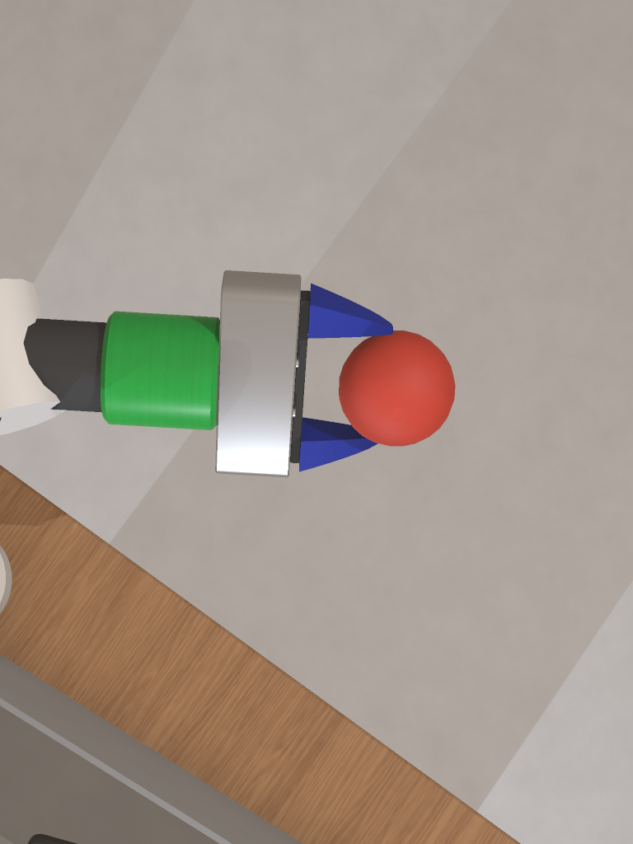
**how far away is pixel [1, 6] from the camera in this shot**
2015 millimeters

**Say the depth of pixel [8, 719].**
1172 millimeters

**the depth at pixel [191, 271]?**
1963 millimeters

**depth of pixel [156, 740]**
1176 millimeters

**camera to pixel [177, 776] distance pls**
1111 millimeters

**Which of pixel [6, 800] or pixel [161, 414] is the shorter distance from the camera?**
pixel [161, 414]

